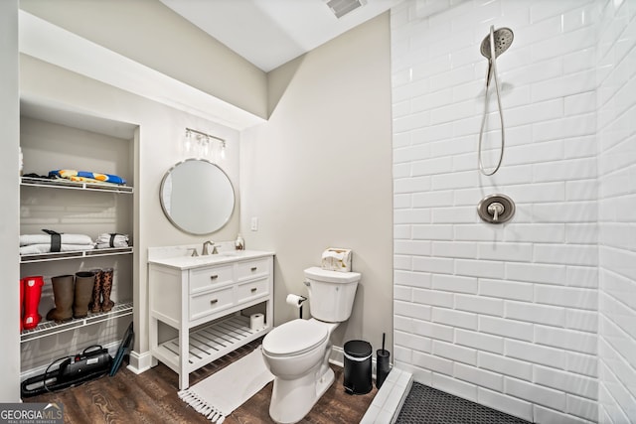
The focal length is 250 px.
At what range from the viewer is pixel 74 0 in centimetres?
140

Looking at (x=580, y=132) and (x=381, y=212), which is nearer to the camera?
(x=580, y=132)

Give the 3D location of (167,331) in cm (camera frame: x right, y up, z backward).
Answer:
(-130, -103, -215)

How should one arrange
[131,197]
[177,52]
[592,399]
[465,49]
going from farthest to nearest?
[131,197], [177,52], [465,49], [592,399]

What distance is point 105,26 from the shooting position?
4.97 ft

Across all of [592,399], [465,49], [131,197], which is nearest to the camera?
[592,399]

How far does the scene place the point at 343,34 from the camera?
2.04 m

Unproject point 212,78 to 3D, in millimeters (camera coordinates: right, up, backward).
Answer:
(-880, 1107, -2078)

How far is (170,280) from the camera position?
5.98 feet

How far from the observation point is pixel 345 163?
2.01 m

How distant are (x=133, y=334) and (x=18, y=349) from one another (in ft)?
4.69

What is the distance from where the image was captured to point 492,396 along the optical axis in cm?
140

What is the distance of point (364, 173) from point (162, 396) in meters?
2.06

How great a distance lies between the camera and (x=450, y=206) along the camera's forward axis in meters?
1.54

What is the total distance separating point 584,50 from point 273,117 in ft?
7.07

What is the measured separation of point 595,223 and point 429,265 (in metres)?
0.79

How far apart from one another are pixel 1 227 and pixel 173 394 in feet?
4.83

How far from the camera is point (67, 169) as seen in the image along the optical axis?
1.90m

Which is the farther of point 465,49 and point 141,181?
point 141,181

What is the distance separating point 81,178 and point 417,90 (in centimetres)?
240

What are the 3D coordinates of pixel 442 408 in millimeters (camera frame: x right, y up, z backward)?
(699, -1103, -1401)

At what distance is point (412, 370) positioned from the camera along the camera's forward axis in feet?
5.43

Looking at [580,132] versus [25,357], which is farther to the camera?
[25,357]
